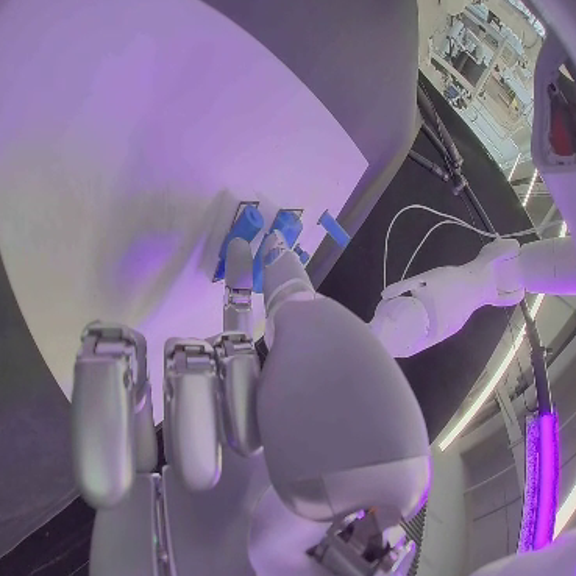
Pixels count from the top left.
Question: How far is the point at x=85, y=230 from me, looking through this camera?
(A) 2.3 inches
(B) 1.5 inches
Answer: (A) 2.3 inches

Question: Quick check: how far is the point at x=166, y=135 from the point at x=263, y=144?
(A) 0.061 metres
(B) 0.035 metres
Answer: (A) 0.061 metres

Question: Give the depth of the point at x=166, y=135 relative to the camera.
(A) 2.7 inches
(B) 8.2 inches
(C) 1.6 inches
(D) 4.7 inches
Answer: (A) 2.7 inches

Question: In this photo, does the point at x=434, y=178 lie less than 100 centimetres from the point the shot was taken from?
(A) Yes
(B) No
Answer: (A) Yes

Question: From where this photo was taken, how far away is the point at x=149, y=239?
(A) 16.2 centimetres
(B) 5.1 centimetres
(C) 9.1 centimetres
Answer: (C) 9.1 centimetres

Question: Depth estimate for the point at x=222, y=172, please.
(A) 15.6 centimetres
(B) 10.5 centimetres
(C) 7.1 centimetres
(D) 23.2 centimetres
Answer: (B) 10.5 centimetres

